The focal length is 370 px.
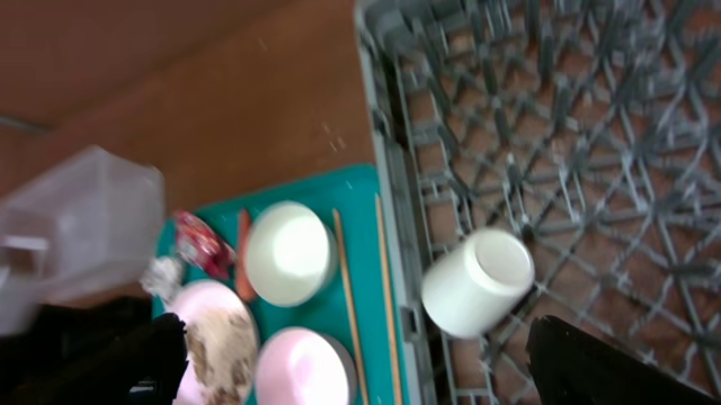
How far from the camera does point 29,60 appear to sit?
0.672 meters

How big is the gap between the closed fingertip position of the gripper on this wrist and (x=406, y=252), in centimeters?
23.5

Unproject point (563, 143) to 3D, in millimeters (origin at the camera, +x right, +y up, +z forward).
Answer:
(207, 57, 364)

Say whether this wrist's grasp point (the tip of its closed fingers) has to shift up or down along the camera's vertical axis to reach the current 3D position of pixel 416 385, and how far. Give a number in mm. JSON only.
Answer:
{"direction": "down", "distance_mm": 111}

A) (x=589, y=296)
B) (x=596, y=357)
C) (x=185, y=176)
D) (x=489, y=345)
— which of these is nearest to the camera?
(x=596, y=357)

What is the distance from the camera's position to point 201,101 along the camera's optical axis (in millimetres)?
634

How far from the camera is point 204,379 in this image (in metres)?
0.493

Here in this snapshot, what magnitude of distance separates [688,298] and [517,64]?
26.8 cm

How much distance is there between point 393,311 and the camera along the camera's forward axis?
0.408 m

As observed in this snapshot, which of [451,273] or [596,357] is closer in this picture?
[596,357]

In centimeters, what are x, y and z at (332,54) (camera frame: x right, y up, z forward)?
(-3.5, 21.1, 52.6)

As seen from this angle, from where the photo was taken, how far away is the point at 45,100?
0.791m

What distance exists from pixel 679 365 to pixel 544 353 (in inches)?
12.04

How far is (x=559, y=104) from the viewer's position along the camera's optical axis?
1.188ft

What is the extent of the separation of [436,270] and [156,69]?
692 mm

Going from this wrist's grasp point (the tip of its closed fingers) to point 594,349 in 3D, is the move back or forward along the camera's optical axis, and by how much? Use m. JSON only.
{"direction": "back", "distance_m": 0.023}

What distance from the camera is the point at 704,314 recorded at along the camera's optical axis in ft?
0.940

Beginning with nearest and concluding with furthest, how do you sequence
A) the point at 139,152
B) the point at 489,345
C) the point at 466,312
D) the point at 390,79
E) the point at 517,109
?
the point at 466,312, the point at 489,345, the point at 517,109, the point at 390,79, the point at 139,152

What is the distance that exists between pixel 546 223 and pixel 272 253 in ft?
1.048

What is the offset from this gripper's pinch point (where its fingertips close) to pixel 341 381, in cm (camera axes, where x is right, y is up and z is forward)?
(-1.5, -14.8, 27.2)

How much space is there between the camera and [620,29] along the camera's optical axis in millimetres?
349

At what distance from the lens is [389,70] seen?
0.433m

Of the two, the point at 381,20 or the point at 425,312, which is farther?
the point at 381,20

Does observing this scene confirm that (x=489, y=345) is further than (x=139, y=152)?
No

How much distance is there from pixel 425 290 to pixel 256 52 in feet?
1.583

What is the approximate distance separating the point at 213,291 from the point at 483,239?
39.0 cm

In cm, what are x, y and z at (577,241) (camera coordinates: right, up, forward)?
(20.4, -3.8, 33.5)
